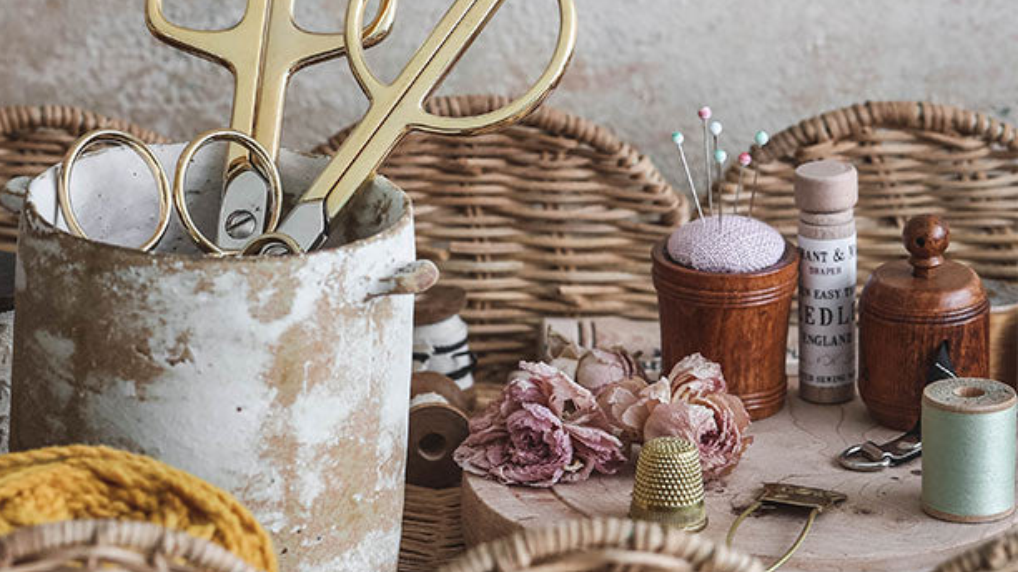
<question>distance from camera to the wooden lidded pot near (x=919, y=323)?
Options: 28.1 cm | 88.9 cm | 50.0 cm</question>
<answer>88.9 cm</answer>
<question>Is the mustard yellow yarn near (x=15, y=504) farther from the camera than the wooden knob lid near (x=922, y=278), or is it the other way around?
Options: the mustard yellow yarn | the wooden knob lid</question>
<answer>the wooden knob lid</answer>
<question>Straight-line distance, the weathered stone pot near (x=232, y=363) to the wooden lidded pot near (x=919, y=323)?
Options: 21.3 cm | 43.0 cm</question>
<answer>21.3 cm</answer>
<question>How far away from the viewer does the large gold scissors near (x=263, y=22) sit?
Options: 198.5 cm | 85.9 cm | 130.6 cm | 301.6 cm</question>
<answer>85.9 cm</answer>
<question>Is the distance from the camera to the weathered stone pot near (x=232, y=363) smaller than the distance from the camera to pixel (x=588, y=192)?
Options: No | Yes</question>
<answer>Yes</answer>
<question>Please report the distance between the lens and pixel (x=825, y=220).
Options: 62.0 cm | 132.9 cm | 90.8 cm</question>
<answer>90.8 cm</answer>
